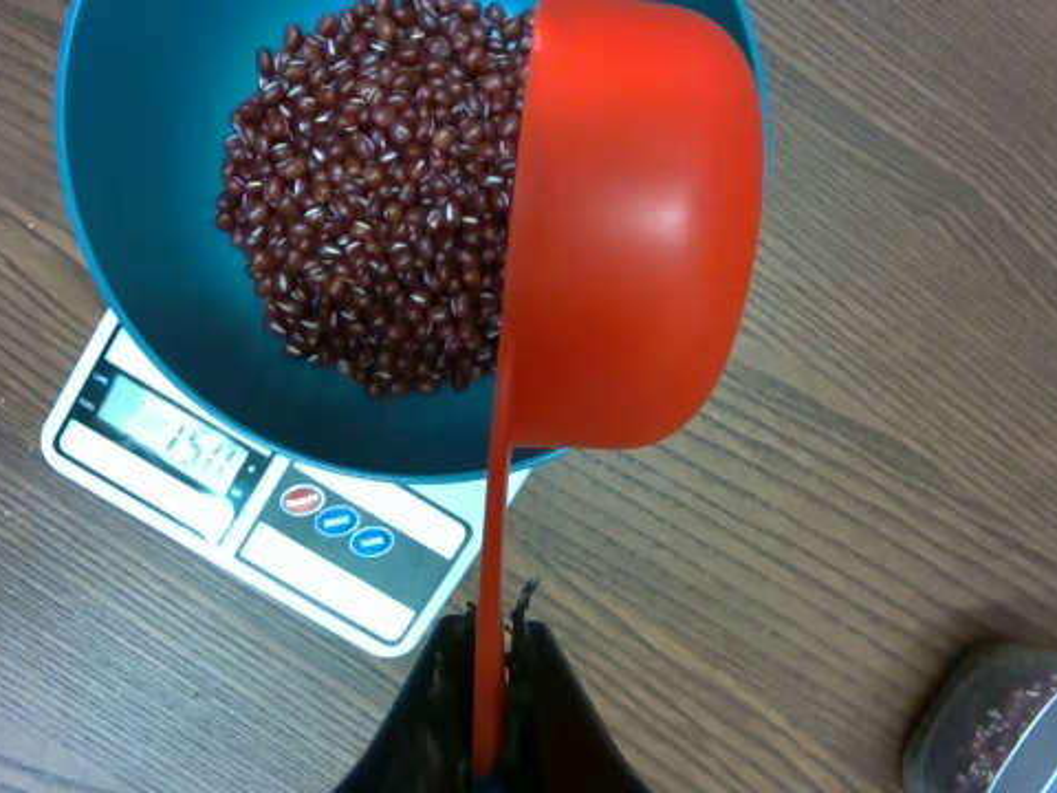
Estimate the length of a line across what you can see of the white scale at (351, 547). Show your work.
Actual size ≈ 15.2 cm
Opposite edges: (66, 385), (458, 581)
Apparent size = √((458 − 66)² + (581 − 385)²) = 438 px
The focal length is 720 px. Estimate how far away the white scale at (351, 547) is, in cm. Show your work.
Distance = focal length × actual size / apparent size = 720 × 15.2 / 438 = 25.0 cm
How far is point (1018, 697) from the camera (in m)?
0.247
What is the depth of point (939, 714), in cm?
27.9
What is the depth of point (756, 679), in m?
0.288
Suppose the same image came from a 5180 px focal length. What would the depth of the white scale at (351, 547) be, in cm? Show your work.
Distance = focal length × actual size / apparent size = 5180 × 15.2 / 438 = 179.8 cm
